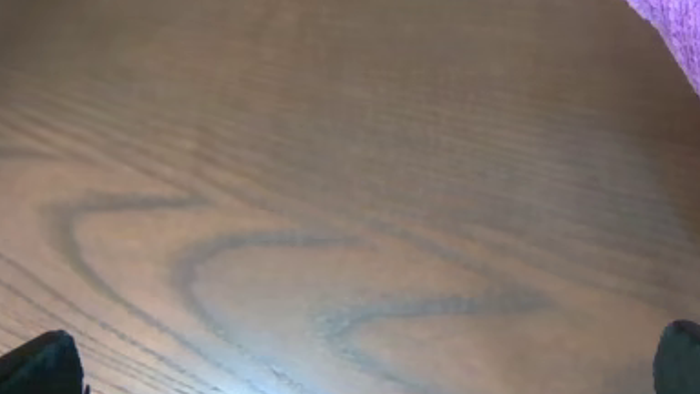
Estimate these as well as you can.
1. the spot at pixel (272, 104) further than 7 in from cam
yes
2. depth from camera for the spot at pixel (697, 77)
9.7 in
3. By what amount is the spot at pixel (330, 196) deeper than the spot at pixel (686, 258)?
2.2 in
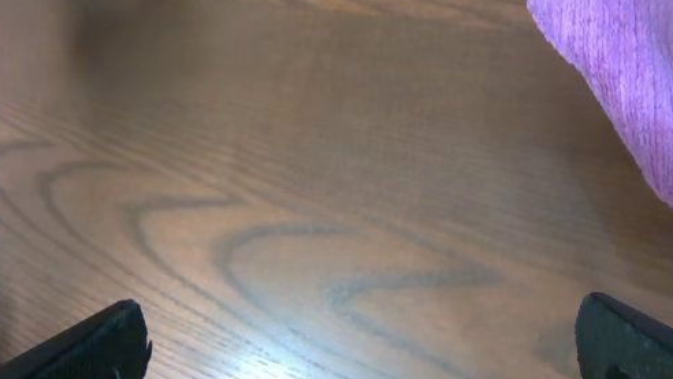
4. the spot at pixel (127, 80) further than 7 in from cam
yes
5. depth from camera for the spot at pixel (121, 249)
14.7 in
6. By what amount is the spot at pixel (391, 123) deeper than the spot at pixel (595, 8)?
3.3 in
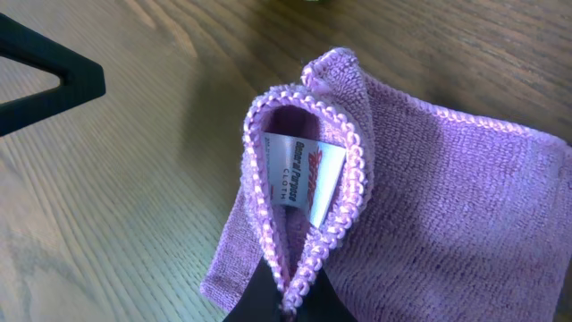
7. the spot at pixel (400, 138) further than 2 in from cam
yes
8. depth from camera for the spot at pixel (423, 29)
6.7 in
9. By what amount is the spot at pixel (30, 266) deeper than the spot at pixel (239, 237)?
2.4 in
